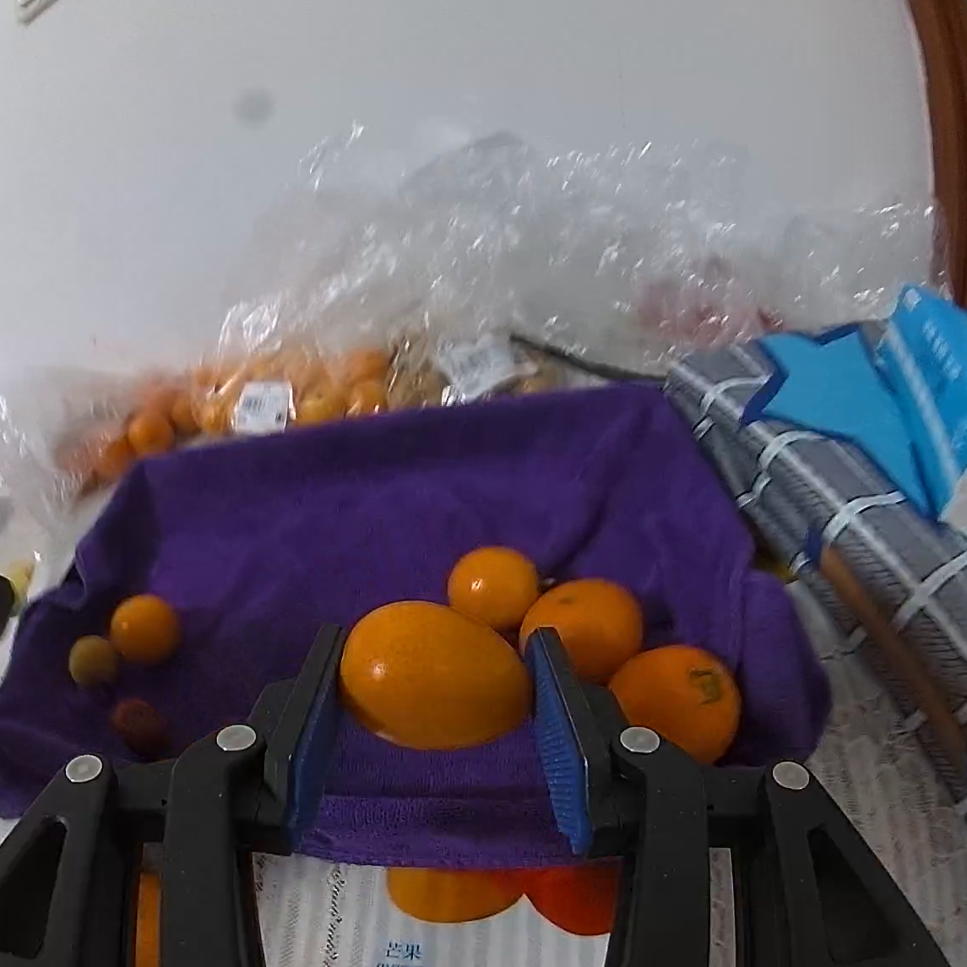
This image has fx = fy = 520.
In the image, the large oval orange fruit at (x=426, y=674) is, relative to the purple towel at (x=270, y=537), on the right.
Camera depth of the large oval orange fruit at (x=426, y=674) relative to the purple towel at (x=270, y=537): closer.
